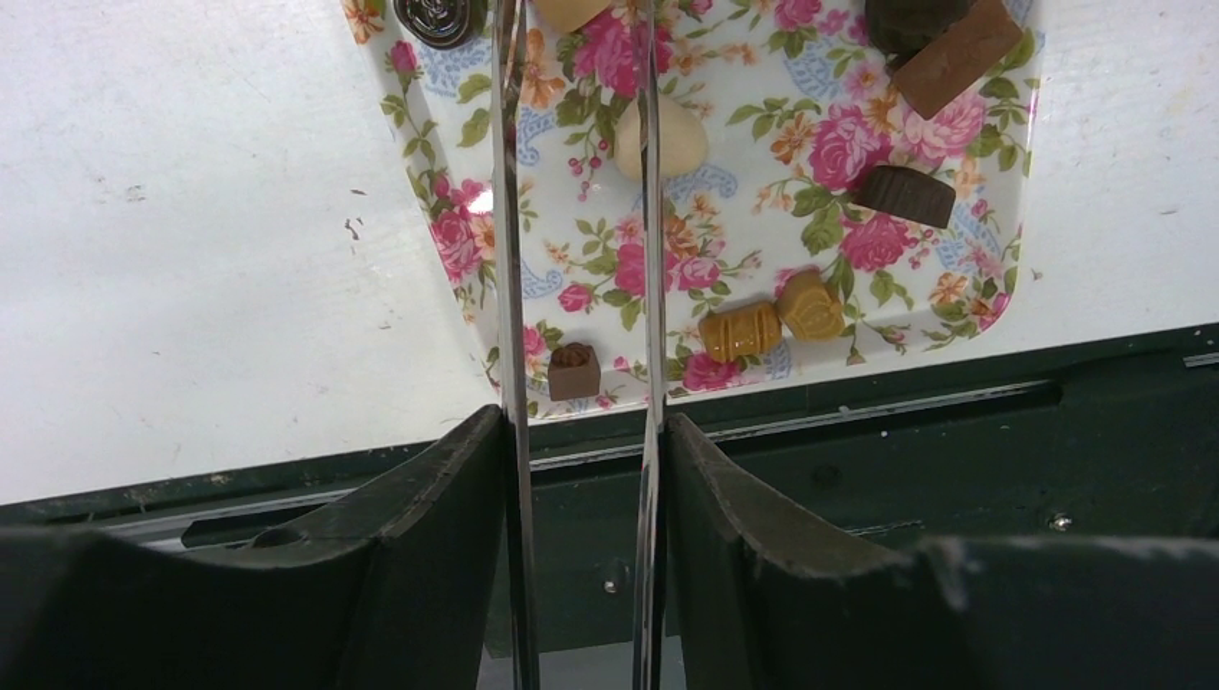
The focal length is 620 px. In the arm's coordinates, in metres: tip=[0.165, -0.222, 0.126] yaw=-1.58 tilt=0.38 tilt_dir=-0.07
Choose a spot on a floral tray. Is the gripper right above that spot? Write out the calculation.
Floral tray: pixel (772, 68)
Spot straight below the gripper: (590, 255)
Gap right in the image: about 0.063 m
Gap up in the image: about 0.070 m
Image right, in the arm's axes = (cos(yaw), sin(yaw)) = (cos(-1.58), sin(-1.58)) = (-0.009, -1.000)
Image up, in the arm's axes = (-sin(yaw), cos(yaw)) = (1.000, -0.009)
Move = gap right * image right + gap up * image up = 0.063 * (-0.009, -1.000) + 0.070 * (1.000, -0.009) = (0.069, -0.064) m
Target = tip + move = (0.165, -0.222) + (0.069, -0.064) = (0.234, -0.286) m
Length of the move = sqrt(0.069^2 + (-0.064)^2) = 0.094 m
Lined up (within 0.02 m)? 0.094 >= 0.02, so no
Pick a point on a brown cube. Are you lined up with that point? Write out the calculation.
Brown cube: pixel (572, 373)
Spot straight below the gripper: (590, 255)
Gap right in the image: about -0.008 m
Gap up in the image: about -0.045 m
Image right, in the arm's axes = (cos(yaw), sin(yaw)) = (cos(-1.58), sin(-1.58)) = (-0.009, -1.000)
Image up, in the arm's axes = (-sin(yaw), cos(yaw)) = (1.000, -0.009)
Move = gap right * image right + gap up * image up = -0.008 * (-0.009, -1.000) + (-0.045) * (1.000, -0.009) = (-0.045, 0.008) m
Target = tip + move = (0.165, -0.222) + (-0.045, 0.008) = (0.120, -0.214) m
Length of the move = sqrt((-0.045)^2 + 0.008^2) = 0.046 m
Lined up (within 0.02 m)? 0.046 >= 0.02, so no
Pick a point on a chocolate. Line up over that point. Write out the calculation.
Chocolate: pixel (979, 39)
Spot straight below the gripper: (590, 255)
Gap right in the image: about 0.123 m
Gap up in the image: about 0.079 m
Image right, in the arm's axes = (cos(yaw), sin(yaw)) = (cos(-1.58), sin(-1.58)) = (-0.009, -1.000)
Image up, in the arm's axes = (-sin(yaw), cos(yaw)) = (1.000, -0.009)
Move = gap right * image right + gap up * image up = 0.123 * (-0.009, -1.000) + 0.079 * (1.000, -0.009) = (0.078, -0.124) m
Target = tip + move = (0.165, -0.222) + (0.078, -0.124) = (0.243, -0.346) m
Length of the move = sqrt(0.078^2 + (-0.124)^2) = 0.146 m
Lined up before the move (within 0.02 m)? 0.146 >= 0.02, so no
